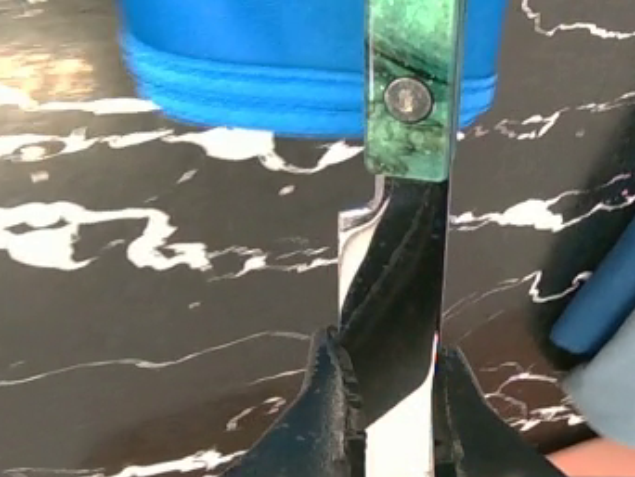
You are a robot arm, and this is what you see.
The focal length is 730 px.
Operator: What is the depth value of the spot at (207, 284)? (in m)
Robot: 0.234m
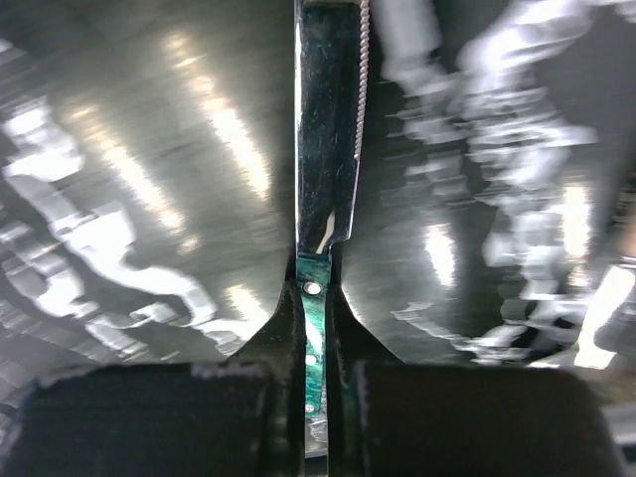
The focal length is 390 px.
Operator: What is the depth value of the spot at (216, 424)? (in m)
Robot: 0.031m
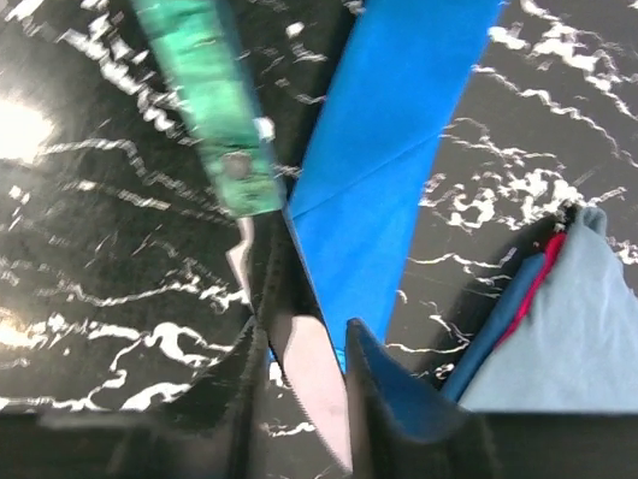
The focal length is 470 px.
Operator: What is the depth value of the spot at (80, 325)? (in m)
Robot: 0.252m
